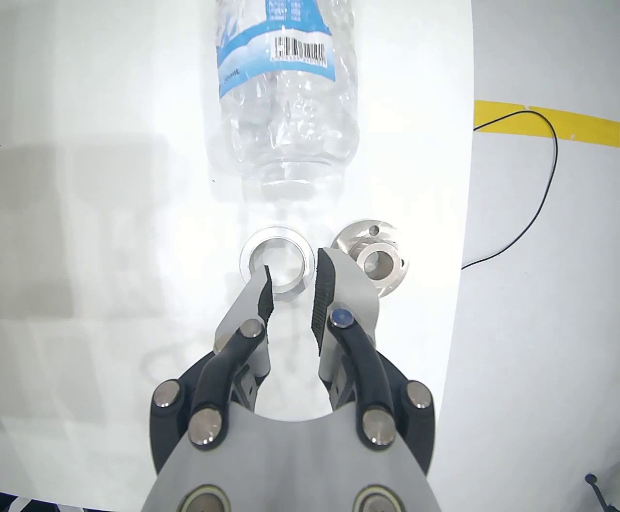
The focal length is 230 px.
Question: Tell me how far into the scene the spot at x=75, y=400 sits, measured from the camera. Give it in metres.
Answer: It's 0.189 metres away.

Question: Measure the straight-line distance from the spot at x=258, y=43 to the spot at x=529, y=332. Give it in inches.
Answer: roughly 45.2 inches

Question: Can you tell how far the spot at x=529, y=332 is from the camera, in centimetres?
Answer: Looks like 80.9 centimetres.

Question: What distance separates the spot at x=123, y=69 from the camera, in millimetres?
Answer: Approximately 138 millimetres.

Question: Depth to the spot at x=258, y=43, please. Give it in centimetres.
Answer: Around 9.1 centimetres.

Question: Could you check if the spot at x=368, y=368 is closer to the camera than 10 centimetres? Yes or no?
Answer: Yes.

